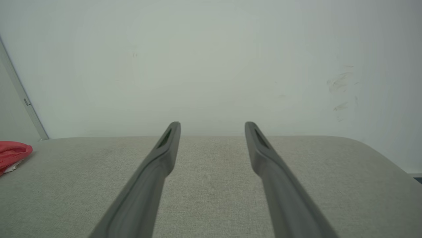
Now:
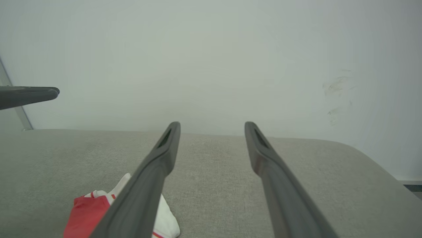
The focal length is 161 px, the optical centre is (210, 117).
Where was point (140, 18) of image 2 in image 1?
[146, 28]
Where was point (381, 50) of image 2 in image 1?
[383, 44]
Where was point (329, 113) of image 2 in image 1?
[334, 109]
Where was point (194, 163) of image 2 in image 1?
[205, 163]
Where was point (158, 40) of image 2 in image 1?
[164, 48]
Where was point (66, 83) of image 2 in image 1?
[79, 93]
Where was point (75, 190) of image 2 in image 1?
[98, 192]
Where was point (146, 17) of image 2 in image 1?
[152, 27]
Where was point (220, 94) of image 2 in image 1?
[226, 96]
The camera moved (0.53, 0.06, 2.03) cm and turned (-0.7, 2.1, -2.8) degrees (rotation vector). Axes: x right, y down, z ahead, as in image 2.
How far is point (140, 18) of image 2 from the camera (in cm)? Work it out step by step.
In image 1: (146, 28)
Lens distortion: small
With the camera's turn undone = (146, 28) rotated by (0.7, -2.1, 2.8) degrees = (143, 21)
Disparity in x = 143 - 140 = 3 px, too small to triangulate
Estimated depth ≈ 53.5 cm
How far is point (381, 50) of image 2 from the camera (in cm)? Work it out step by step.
In image 1: (383, 44)
Lens distortion: too large to triangulate
Estimated depth ≈ 48.8 cm
